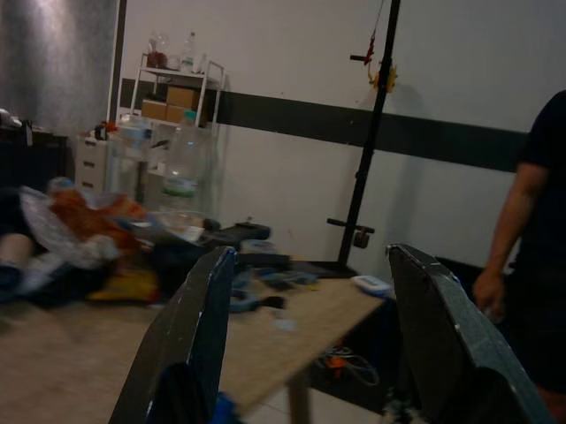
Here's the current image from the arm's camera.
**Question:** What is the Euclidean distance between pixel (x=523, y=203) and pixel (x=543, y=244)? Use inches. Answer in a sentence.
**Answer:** Measured point to point, pixel (x=523, y=203) and pixel (x=543, y=244) are 4.4 in apart.

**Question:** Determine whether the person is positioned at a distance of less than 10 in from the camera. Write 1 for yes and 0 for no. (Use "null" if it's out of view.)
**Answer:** 0

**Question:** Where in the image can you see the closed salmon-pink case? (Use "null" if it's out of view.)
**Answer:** null

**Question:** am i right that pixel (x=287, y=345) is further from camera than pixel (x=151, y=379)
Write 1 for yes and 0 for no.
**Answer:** 1

